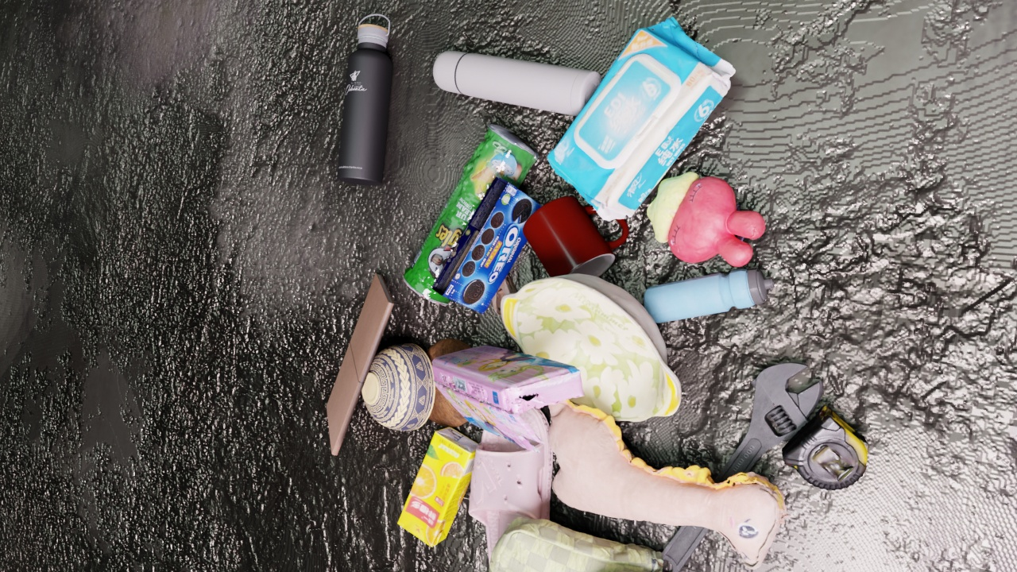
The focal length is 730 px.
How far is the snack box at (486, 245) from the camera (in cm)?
85.4
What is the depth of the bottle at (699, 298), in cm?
75.0
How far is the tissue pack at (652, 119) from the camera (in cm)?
78.4
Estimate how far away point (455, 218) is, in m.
0.85
